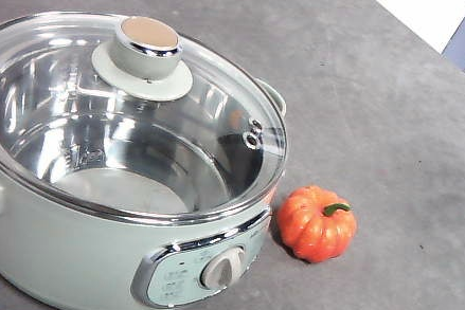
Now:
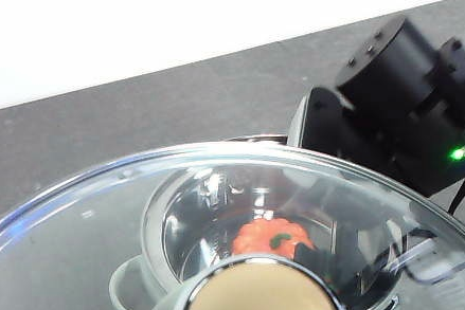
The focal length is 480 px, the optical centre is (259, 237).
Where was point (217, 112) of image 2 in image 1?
hidden
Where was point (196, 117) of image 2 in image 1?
hidden
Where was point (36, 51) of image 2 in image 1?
out of view
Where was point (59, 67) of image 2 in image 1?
out of view
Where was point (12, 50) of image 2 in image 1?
out of view
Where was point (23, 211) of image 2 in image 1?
out of view
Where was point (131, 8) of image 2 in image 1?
out of view
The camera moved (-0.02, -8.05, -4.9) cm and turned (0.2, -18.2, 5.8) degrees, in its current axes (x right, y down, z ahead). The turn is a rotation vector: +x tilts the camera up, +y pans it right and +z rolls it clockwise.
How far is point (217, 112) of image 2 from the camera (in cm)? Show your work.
Same point in image 1: hidden, so can't triangulate
Depth by eye ≈ 77.3 cm
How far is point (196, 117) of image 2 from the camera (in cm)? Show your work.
Same point in image 1: hidden, so can't triangulate
Depth by eye ≈ 76.3 cm
